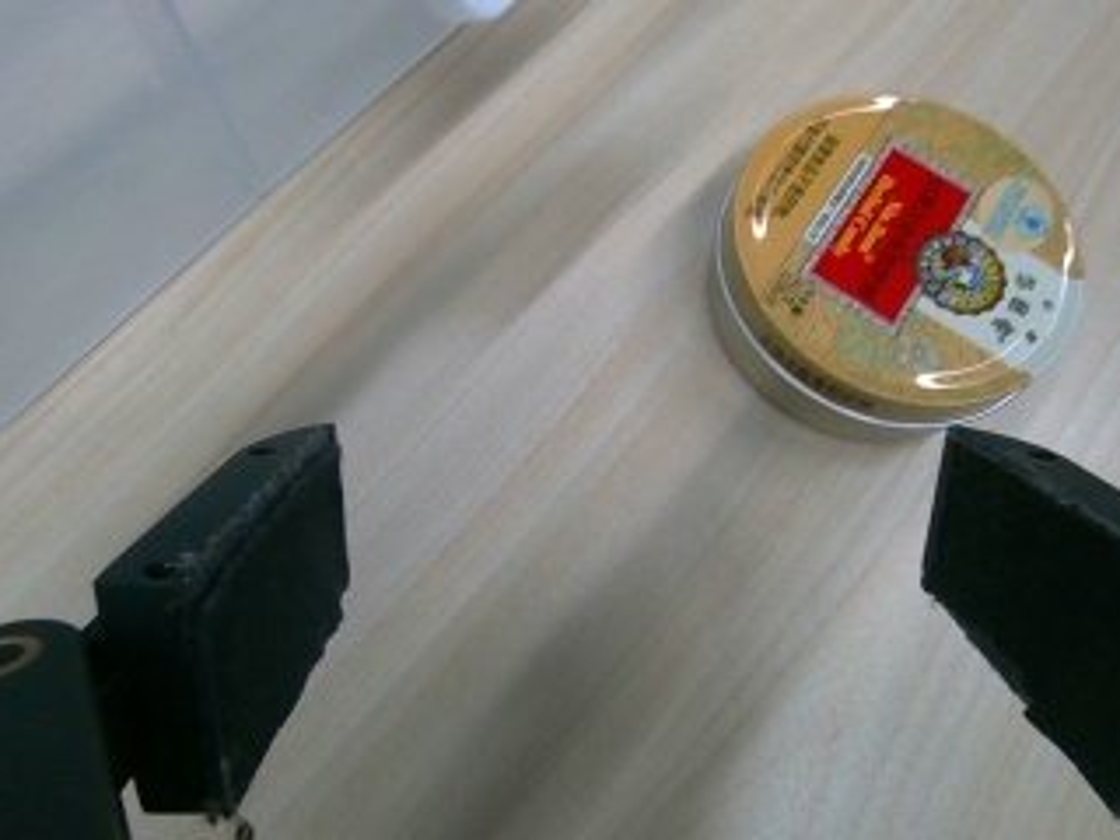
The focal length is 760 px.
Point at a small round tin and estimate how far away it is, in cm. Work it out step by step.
Location: (897, 278)
Endpoints: (715, 264), (1079, 264)
Span in the image = 1079 - 715 = 364 px
Actual span ≈ 7.1 cm
Distance = focal length * actual span / span in the image = 760 * 7.1 / 364 = 14.8 cm
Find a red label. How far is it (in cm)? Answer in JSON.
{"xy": [911, 201], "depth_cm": 15.0}
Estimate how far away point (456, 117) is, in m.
0.178
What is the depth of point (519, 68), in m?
0.184
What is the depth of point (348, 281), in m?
0.163
